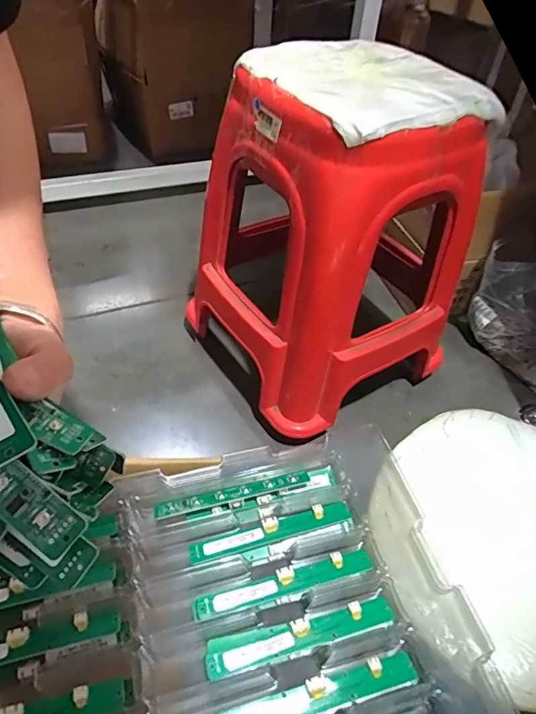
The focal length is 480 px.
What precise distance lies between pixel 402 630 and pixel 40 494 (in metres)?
0.292

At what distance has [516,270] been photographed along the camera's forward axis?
0.904 meters

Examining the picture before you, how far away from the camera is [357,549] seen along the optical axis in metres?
0.392

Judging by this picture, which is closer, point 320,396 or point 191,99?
point 320,396

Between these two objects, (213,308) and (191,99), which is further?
(191,99)

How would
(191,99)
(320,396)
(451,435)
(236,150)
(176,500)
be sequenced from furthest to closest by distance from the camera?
(191,99) > (320,396) > (236,150) > (451,435) > (176,500)

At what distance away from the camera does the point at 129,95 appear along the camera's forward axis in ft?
5.279

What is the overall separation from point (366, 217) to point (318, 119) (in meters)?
0.121

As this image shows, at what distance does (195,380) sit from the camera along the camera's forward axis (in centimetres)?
93.7

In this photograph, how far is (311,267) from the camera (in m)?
0.627

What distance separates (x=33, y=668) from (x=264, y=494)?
209mm

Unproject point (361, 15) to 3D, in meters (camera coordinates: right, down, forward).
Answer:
(0.187, -0.681, 0.956)

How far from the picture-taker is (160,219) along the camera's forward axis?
1248mm

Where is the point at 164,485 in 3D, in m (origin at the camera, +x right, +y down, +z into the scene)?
(-0.091, 0.113, 0.422)

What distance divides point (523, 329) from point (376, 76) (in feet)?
2.071

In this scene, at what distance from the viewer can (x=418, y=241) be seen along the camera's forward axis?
1.024 m

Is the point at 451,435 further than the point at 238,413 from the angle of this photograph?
No

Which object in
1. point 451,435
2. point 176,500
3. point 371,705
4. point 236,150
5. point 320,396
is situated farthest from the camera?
point 320,396

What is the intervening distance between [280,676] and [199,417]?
1.905 feet

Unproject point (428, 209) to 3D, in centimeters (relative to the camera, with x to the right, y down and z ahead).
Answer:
(31.4, -28.9, 94.1)

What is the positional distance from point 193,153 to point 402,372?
0.966 meters

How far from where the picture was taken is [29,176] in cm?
30.2

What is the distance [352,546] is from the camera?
1.295 ft
